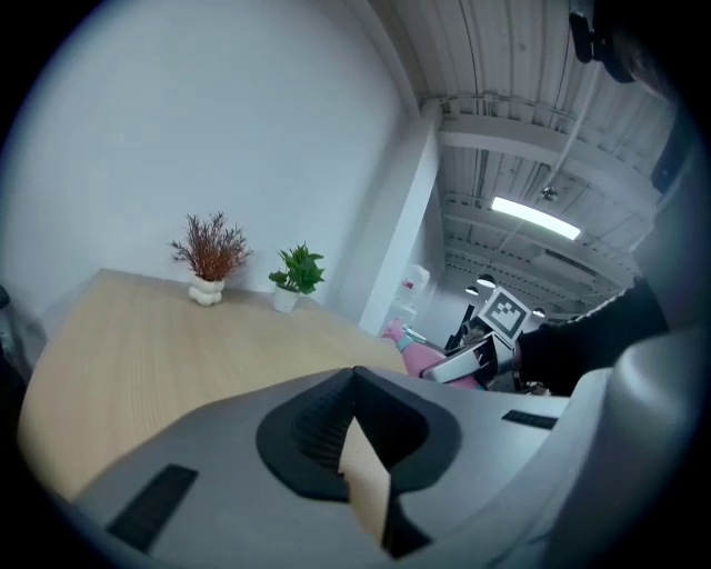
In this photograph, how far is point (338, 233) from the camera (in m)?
1.278

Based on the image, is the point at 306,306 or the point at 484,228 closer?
the point at 306,306

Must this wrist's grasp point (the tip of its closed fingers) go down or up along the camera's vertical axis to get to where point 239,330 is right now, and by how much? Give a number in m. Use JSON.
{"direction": "down", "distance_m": 0.096}

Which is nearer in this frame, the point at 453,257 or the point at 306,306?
the point at 306,306

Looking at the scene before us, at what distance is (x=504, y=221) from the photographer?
3121 millimetres

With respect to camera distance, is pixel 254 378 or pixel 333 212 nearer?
pixel 254 378

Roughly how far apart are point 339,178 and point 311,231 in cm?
44.4

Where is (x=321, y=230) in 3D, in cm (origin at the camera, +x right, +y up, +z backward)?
(-24.6, 38.0, -112.6)

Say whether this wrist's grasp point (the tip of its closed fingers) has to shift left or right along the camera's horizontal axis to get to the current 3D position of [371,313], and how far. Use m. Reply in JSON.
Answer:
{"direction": "right", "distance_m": 0.137}

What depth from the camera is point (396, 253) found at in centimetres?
163.4

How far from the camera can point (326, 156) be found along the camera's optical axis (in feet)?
3.011

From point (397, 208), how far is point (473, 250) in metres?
4.978

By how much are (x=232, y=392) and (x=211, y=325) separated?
271 millimetres

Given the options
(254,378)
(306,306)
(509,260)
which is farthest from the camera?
(509,260)

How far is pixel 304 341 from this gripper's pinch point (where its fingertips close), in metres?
0.559

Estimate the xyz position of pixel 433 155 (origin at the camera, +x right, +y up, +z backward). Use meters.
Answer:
(0.945, 1.602, -1.656)

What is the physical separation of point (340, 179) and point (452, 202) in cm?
395.5

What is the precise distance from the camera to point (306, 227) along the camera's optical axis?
1.010 m

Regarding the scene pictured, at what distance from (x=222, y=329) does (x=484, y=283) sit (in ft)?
21.132

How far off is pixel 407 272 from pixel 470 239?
13.826 ft

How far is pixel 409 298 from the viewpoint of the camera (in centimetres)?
226.7

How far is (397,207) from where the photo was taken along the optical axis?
144.6 cm

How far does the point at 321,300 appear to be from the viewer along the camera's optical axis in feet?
4.554

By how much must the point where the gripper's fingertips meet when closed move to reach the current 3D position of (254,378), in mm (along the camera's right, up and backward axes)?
(-248, -167, -221)

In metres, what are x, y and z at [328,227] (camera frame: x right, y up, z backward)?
(-0.207, 0.418, -1.167)

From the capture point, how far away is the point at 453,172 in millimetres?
2688

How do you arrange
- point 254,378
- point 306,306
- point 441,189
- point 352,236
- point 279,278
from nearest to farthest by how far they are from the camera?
point 254,378
point 279,278
point 306,306
point 352,236
point 441,189
